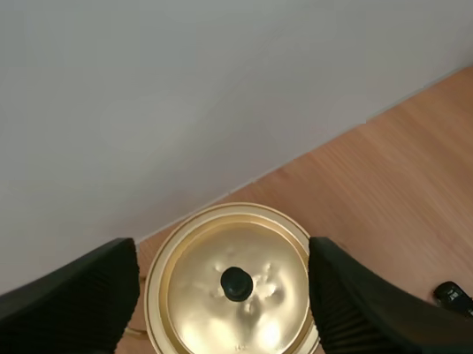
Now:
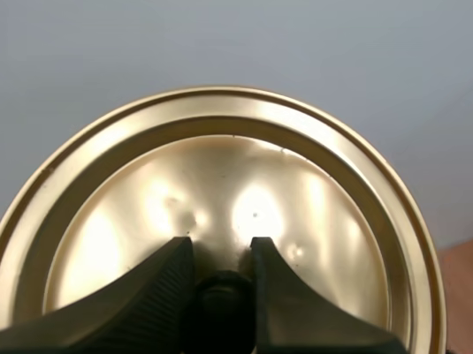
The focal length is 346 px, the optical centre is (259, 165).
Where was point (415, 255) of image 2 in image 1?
moved
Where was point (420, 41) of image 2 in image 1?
out of view
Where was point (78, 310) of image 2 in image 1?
on the gripper
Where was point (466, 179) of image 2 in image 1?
out of view
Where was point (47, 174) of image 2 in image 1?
moved
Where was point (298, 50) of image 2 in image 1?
out of view
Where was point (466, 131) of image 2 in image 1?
out of view
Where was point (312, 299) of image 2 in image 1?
on the gripper
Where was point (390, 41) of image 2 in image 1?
out of view
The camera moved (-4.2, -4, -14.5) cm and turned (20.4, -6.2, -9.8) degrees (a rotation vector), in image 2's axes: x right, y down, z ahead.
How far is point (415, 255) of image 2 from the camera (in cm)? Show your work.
In image 1: it moved, so can't triangulate
Estimated depth ~ 13.2 cm
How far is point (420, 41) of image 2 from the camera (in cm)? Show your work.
In image 1: out of view, so can't triangulate
Estimated depth ~ 33.8 cm
